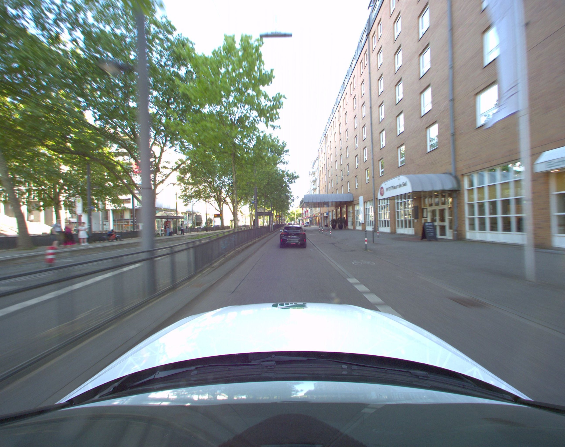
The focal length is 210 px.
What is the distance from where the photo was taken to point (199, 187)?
171 feet

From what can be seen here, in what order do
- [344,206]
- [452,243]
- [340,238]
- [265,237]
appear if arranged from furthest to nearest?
[344,206] > [265,237] > [340,238] > [452,243]

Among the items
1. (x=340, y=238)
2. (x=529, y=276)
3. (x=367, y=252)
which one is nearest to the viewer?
(x=529, y=276)

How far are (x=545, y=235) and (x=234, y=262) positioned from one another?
39.6 ft

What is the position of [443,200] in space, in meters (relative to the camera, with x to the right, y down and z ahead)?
(12.05, -1.66, 16.25)

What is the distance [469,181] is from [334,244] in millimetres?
8460

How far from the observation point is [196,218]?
6899cm

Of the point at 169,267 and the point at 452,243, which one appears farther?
the point at 452,243

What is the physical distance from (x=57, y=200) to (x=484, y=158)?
161ft

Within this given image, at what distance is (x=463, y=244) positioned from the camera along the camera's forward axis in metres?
10.5

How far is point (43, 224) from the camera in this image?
58330mm

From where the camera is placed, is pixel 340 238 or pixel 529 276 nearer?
pixel 529 276

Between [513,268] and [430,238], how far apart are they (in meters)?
7.53

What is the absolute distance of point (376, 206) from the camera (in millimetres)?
23709

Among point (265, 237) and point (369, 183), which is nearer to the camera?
point (265, 237)

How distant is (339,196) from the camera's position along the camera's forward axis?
31830 mm

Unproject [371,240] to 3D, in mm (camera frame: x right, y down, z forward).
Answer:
(6045, 1275, 15087)

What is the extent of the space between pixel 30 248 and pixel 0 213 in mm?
79717

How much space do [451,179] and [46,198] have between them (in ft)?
166

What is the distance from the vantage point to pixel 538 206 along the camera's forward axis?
27.7ft

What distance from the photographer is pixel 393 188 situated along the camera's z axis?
47.0 feet

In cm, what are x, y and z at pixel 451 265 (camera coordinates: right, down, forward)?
(511, 133, 655)

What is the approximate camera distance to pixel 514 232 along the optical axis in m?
9.59
